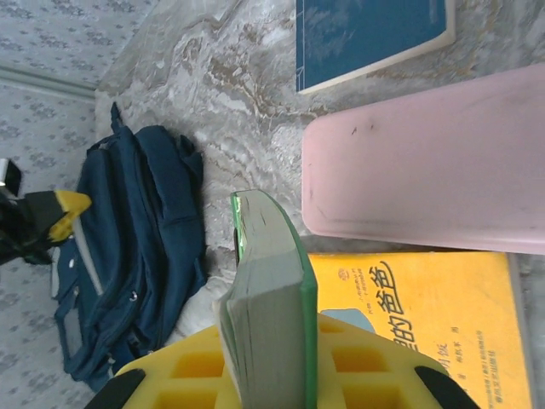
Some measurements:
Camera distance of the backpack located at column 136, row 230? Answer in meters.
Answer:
0.385 m.
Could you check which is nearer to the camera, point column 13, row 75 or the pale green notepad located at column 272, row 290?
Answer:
The pale green notepad located at column 272, row 290.
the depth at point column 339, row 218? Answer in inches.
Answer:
9.2 in.
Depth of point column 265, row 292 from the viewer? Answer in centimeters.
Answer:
5.2 cm.
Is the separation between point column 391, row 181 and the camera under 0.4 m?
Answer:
Yes.
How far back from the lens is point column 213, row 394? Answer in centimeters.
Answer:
5.8 cm.
